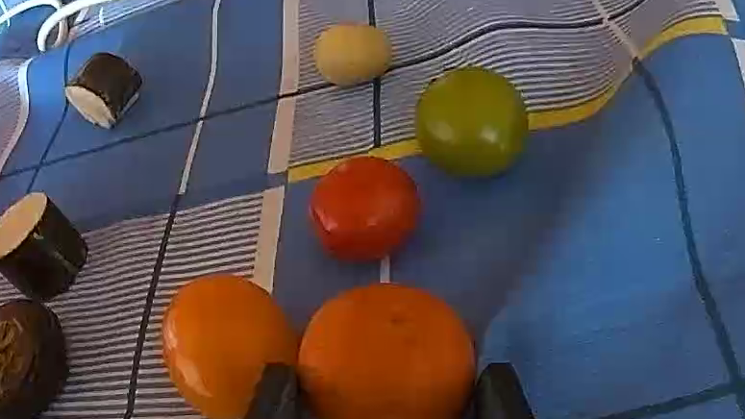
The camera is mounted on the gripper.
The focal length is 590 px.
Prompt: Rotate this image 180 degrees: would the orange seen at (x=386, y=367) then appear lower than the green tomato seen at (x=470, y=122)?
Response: no

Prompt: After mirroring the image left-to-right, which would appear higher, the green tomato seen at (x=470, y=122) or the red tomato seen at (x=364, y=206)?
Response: the green tomato

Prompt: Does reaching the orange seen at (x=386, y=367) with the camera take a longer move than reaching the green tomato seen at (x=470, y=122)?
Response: no

